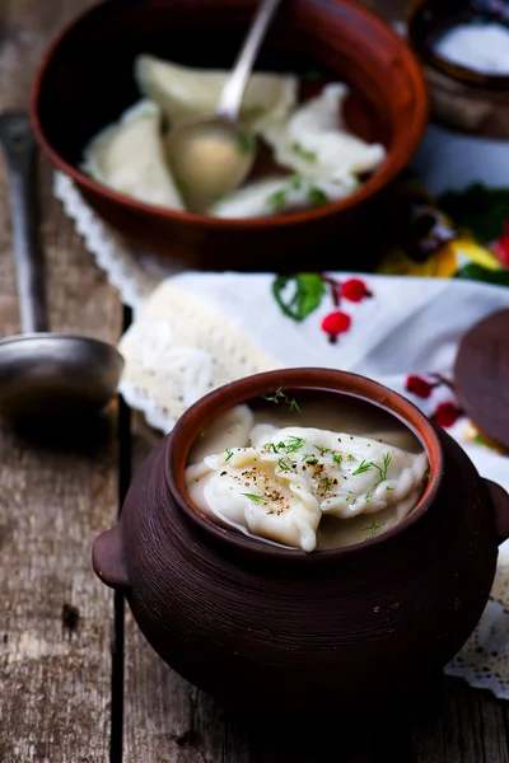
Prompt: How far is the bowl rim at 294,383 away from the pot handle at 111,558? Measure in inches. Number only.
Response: 4.1

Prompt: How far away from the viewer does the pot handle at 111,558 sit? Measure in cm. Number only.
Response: 66.3

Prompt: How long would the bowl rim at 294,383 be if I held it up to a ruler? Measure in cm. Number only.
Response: 11.0

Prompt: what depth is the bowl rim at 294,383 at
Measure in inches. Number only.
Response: 26.7

